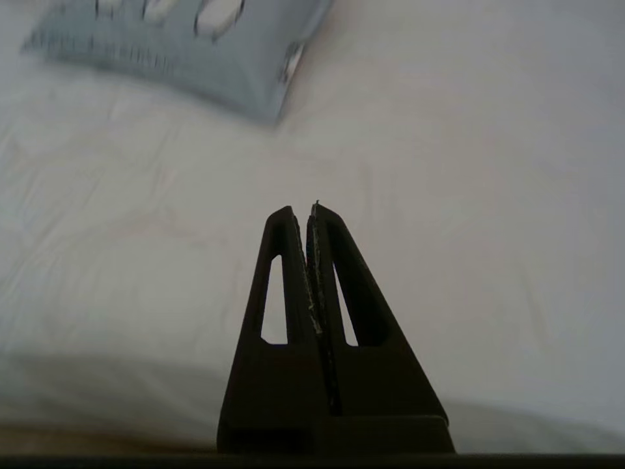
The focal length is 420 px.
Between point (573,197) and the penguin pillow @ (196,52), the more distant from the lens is the penguin pillow @ (196,52).
